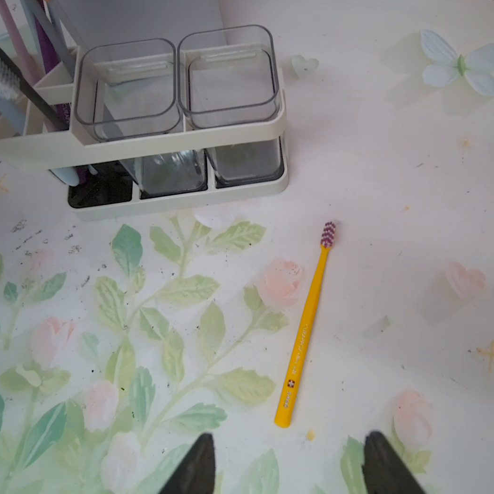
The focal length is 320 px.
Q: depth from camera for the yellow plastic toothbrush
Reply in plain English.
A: Measured from the camera, the yellow plastic toothbrush is 0.289 m away.
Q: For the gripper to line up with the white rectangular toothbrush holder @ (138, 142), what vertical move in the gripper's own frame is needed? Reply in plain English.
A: In the wrist view, the vertical jog that puts the tool tip in line with the white rectangular toothbrush holder is 0.057 m up.
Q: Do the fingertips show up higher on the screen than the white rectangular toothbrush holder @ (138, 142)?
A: No.
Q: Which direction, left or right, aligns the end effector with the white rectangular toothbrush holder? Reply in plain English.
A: Relative to the end effector, the white rectangular toothbrush holder falls on the left.
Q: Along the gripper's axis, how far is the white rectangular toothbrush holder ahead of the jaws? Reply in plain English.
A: Projected onto the approach axis, the distance from the fingertips to the white rectangular toothbrush holder comes to 0.197 m.
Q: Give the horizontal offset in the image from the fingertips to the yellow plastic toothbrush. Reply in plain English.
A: Laterally, the yellow plastic toothbrush lies away from the gripper tips by 0.010 m to the right.
